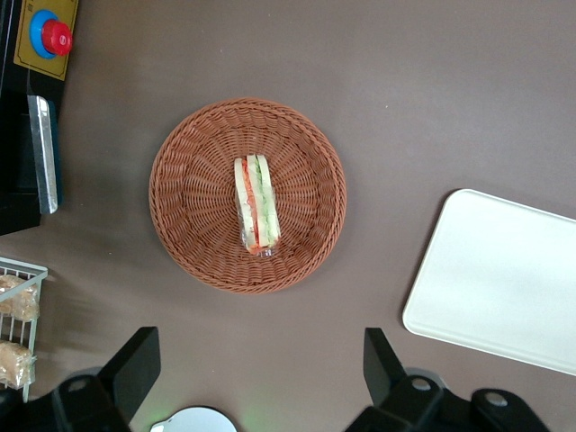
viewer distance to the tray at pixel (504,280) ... 59.6 cm.
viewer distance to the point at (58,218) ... 58.2 cm.
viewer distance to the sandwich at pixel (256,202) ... 48.7 cm.
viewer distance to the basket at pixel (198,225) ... 57.4 cm.
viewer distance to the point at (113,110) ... 54.7 cm.
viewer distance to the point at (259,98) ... 49.1 cm.
